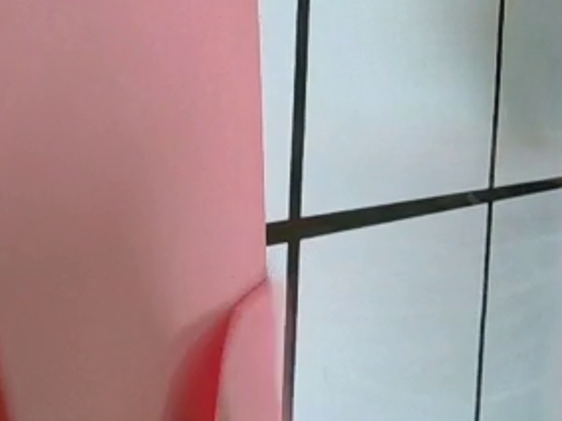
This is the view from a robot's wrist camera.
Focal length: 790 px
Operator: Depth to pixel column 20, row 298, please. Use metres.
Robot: Its depth is about 0.088m.
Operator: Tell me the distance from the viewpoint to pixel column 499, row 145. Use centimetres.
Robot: 22.5cm or so.
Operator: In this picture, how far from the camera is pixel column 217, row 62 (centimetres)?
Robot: That's 11.6cm.
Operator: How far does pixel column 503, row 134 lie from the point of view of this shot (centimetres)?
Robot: 22.7cm.
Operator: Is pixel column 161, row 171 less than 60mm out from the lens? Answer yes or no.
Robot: no
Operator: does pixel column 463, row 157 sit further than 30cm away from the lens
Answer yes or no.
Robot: no
